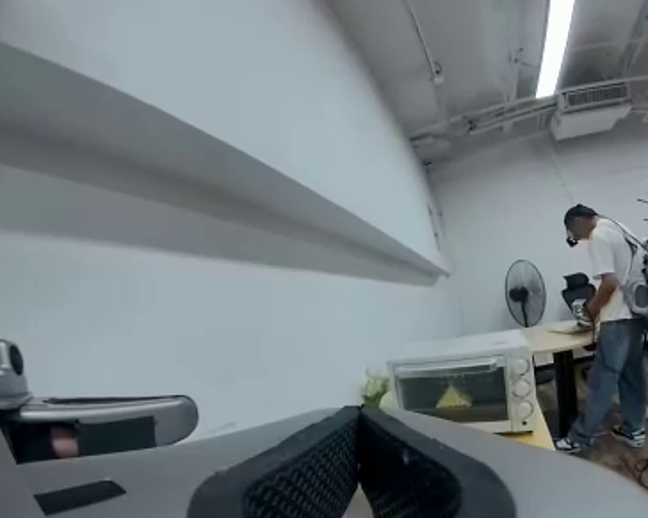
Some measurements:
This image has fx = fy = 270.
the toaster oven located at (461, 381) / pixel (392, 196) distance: 1.00 m
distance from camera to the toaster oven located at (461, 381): 0.68 m
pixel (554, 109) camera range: 2.34 m
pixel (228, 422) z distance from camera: 0.46 m
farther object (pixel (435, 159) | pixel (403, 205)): pixel (435, 159)
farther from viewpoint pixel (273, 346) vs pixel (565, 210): pixel (565, 210)
